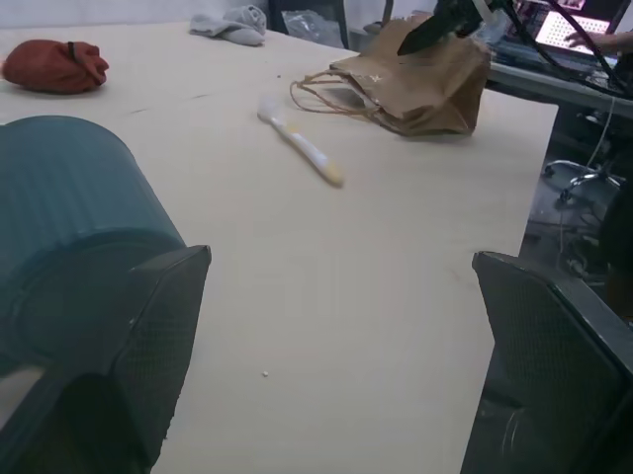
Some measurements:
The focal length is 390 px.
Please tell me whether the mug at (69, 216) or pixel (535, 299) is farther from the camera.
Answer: The mug at (69, 216).
